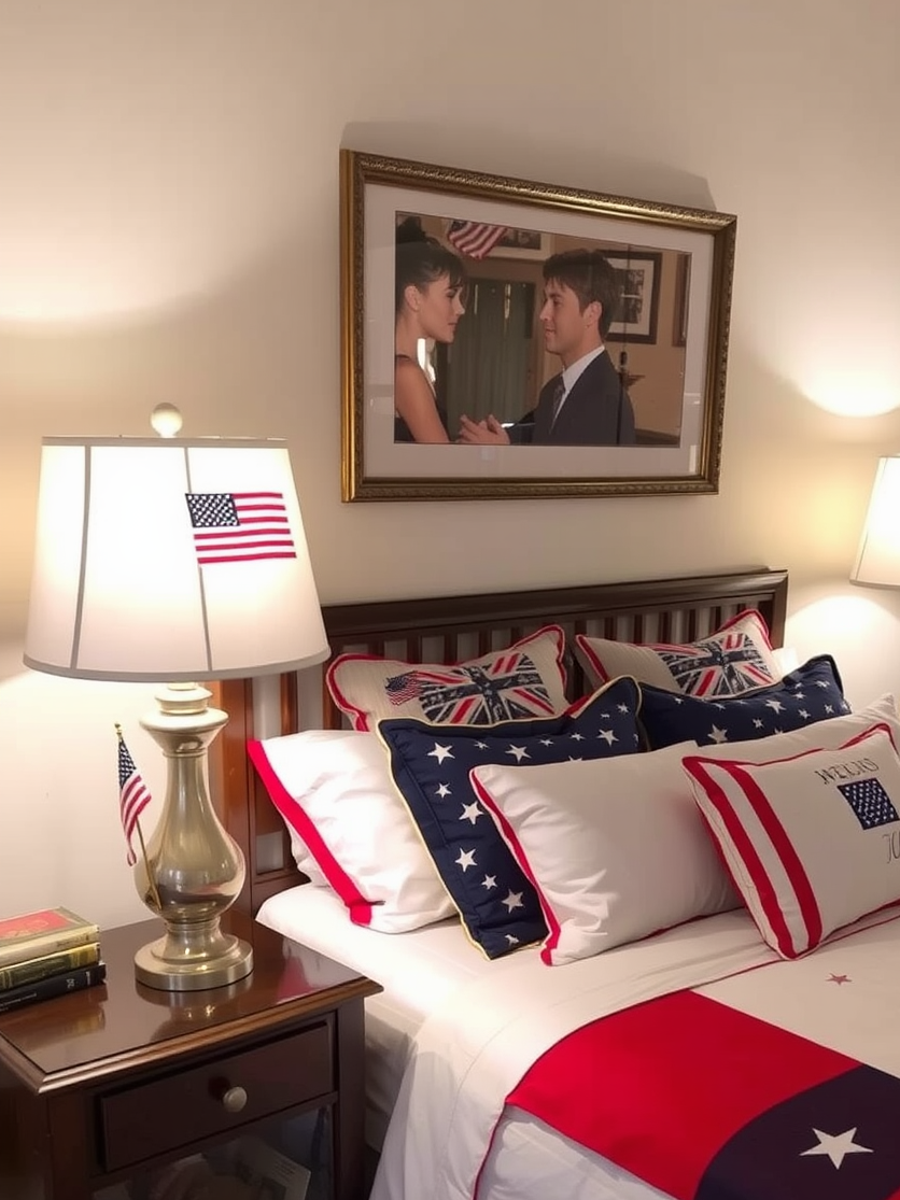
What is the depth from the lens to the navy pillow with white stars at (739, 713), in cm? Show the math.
Edge pixels: (640, 722), (842, 688)
Actual size parallel to the image plane ≈ 39.2 cm
Size in the image = sqrt((842 - 640)^2 + (722 - 688)^2) = 205 px
Focal length ≈ 1340 px
Distance from the camera = focal length * actual size / size in the image = 1340 * 39.2 / 205 = 256.2 cm
